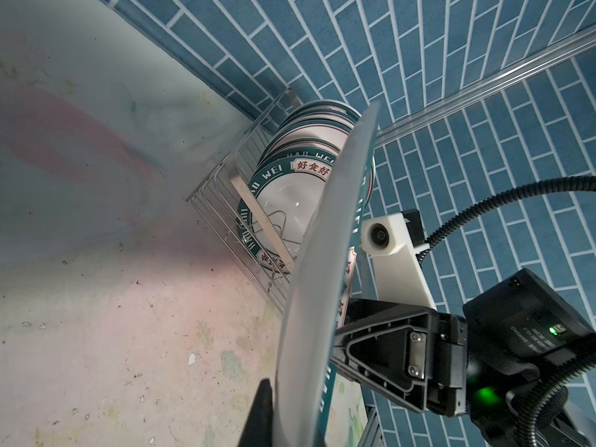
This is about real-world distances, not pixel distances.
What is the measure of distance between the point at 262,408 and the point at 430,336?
0.136 metres

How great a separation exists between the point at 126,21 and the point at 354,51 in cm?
37.8

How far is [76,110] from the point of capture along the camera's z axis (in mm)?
238

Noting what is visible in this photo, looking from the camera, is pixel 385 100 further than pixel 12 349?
Yes

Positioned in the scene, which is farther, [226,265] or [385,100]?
[385,100]

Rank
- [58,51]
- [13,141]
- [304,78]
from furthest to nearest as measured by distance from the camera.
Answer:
[304,78] > [58,51] > [13,141]

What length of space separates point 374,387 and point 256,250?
26.1 cm

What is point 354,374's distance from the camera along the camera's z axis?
169 mm

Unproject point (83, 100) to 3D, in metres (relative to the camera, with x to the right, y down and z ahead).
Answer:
(-0.218, -0.116, 0.247)

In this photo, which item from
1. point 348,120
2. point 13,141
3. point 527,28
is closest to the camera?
point 13,141

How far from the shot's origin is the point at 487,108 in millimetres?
711

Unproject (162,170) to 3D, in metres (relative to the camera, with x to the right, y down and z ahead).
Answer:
(-0.171, -0.061, 0.307)

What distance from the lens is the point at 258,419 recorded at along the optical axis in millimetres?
68

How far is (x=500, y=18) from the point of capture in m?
0.534

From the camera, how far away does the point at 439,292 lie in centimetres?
70.9

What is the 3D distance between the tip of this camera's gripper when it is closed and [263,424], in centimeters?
2.5

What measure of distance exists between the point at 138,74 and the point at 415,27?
47.3 cm

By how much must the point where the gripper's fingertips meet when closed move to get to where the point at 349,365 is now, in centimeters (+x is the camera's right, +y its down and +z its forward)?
(4.3, 3.3, 8.0)

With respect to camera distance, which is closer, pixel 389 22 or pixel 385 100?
pixel 389 22

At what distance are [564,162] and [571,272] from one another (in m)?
0.230

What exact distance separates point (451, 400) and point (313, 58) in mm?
523

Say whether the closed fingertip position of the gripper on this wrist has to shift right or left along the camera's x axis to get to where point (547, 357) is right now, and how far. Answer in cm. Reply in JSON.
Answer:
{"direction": "right", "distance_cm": 17.8}

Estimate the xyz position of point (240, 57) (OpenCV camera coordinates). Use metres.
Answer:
(-0.104, -0.269, 0.455)

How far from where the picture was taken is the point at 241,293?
36.5 centimetres

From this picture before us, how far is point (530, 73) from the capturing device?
668mm

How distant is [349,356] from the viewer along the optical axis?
0.166 metres

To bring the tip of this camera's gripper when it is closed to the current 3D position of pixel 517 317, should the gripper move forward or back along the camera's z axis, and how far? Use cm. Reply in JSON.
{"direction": "forward", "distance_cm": 10.1}
